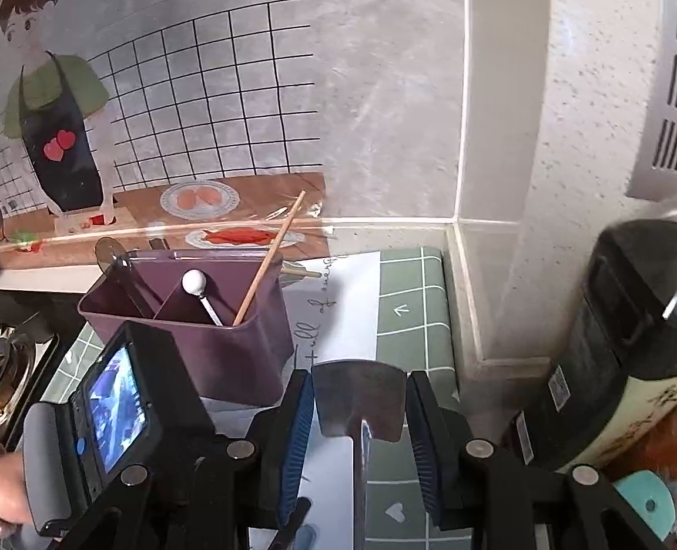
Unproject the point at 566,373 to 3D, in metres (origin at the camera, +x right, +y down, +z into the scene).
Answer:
(0.116, 0.050, 0.154)

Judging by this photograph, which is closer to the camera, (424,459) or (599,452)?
(424,459)

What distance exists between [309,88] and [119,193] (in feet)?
1.01

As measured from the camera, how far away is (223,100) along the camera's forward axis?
1.127 feet

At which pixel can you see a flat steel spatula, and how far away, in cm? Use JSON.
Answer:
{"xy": [358, 406], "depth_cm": 12.3}

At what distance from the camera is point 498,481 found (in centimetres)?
6.0

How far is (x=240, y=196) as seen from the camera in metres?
0.42

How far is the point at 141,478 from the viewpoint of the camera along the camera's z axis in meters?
0.06

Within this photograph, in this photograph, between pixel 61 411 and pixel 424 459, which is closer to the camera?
pixel 424 459

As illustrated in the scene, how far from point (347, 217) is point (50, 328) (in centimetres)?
43.1

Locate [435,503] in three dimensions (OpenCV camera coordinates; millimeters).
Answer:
(20, 49, 65)

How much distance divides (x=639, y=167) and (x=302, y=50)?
301 mm

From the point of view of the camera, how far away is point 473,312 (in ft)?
0.98

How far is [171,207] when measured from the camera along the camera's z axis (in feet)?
1.46

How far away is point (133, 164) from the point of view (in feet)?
1.32

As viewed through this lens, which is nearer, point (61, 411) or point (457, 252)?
point (61, 411)

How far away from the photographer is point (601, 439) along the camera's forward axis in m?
0.14

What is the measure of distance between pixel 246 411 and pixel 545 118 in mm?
317
